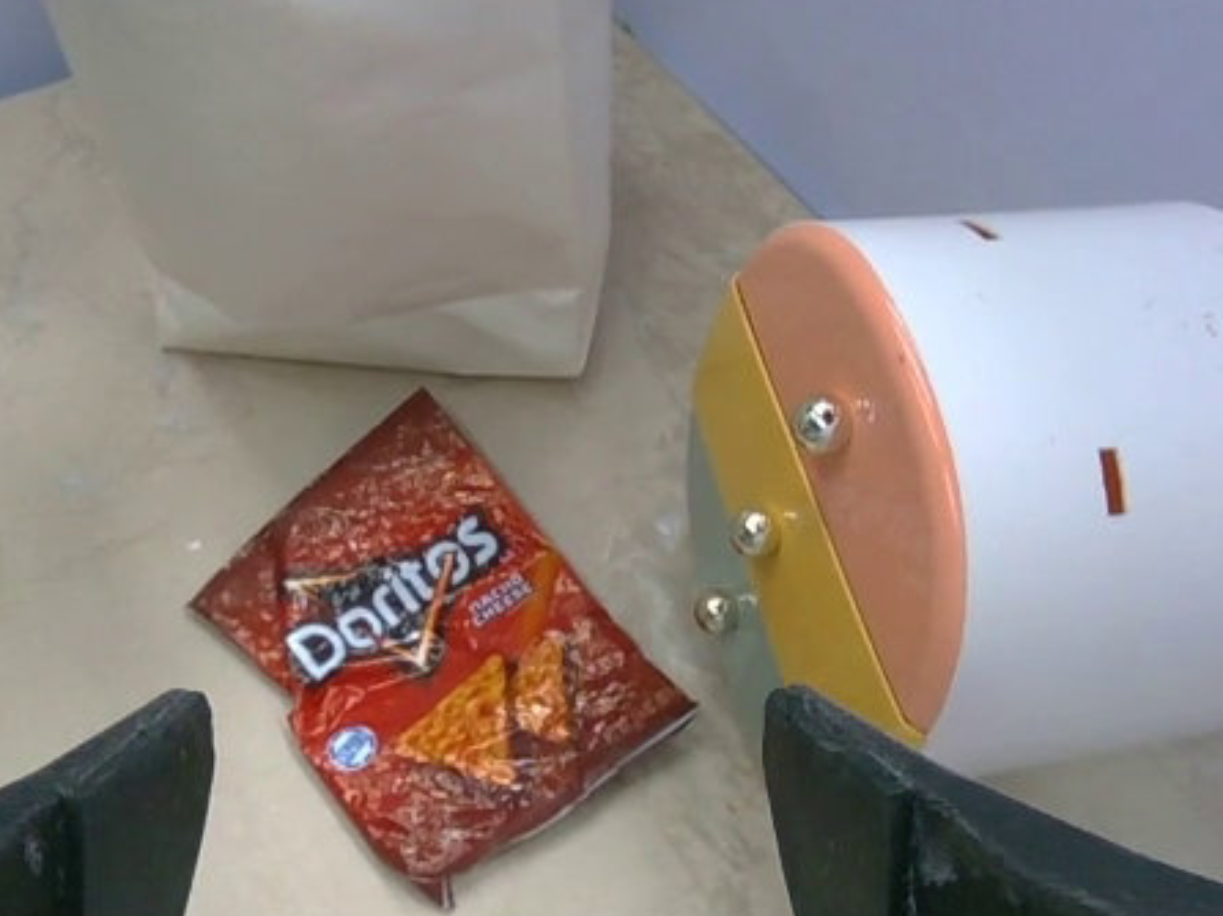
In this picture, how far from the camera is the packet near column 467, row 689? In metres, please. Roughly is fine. About 0.54 m
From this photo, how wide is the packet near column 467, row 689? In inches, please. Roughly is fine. About 9 in
